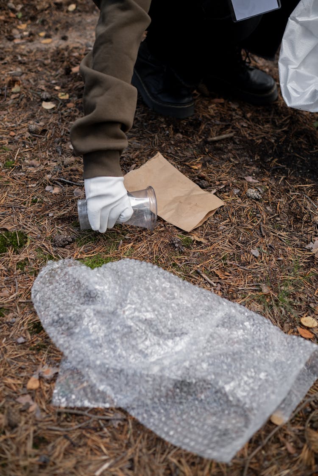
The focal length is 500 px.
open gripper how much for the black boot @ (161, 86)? 0.095 m
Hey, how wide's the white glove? 0.092 m
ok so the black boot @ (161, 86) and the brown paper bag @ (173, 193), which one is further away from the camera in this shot the black boot
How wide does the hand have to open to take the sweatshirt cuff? 0.061 m
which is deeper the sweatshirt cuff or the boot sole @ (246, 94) the boot sole
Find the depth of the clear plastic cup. 0.962 m
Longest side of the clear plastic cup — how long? 0.151 m
